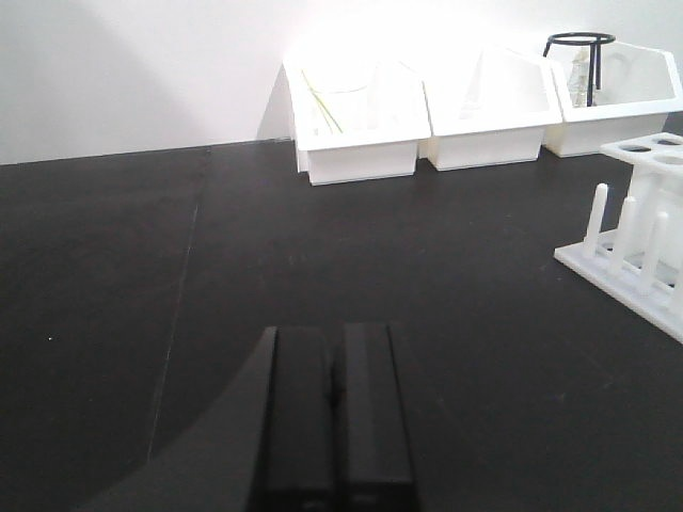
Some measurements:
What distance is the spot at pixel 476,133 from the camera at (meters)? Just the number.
0.619

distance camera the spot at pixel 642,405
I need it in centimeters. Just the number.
31.2

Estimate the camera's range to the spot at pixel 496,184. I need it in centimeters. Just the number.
61.1

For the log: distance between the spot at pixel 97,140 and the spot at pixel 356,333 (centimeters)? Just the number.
78.5

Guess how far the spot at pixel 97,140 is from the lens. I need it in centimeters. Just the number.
78.9

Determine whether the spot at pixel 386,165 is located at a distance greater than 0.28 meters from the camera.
yes

